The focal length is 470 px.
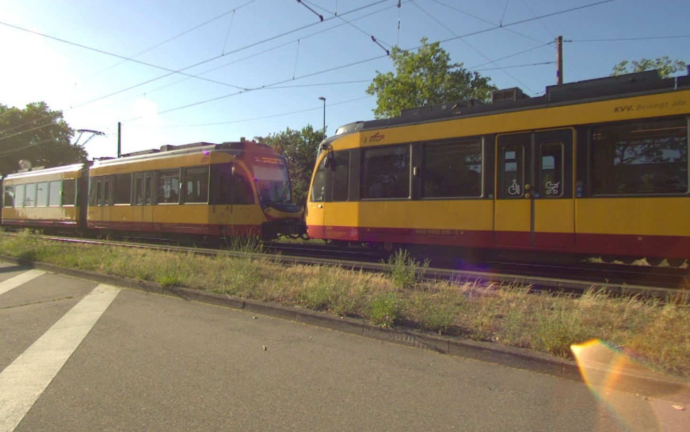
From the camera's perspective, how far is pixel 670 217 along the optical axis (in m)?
8.67

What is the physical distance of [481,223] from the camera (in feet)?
34.7

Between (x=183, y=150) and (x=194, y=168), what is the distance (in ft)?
5.85

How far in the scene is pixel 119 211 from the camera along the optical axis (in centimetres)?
1982

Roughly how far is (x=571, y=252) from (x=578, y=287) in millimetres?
765

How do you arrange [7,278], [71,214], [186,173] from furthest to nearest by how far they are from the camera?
[71,214] > [186,173] > [7,278]

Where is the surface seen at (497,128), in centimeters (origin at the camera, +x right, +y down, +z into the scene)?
(323, -183, 1041)

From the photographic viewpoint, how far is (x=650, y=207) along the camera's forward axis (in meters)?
8.83

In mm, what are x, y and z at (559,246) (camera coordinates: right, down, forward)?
(4158, 568, 9696)

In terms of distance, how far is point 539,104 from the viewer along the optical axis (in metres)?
10.1

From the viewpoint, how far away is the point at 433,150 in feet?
37.1

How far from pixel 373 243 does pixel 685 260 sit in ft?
20.4

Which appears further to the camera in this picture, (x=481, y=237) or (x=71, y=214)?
(x=71, y=214)

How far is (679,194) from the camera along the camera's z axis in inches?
338

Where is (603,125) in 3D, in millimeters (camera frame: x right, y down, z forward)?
(4806, -1668, 9303)

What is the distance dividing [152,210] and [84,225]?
5975 millimetres

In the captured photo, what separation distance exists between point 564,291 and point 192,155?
13.1 meters

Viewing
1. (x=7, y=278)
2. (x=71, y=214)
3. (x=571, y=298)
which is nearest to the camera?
(x=571, y=298)

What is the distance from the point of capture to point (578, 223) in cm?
949

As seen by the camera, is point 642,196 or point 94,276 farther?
point 94,276

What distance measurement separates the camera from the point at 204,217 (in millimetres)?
16293

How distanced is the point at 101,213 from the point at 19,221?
10.3 metres

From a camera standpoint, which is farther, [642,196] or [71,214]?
[71,214]
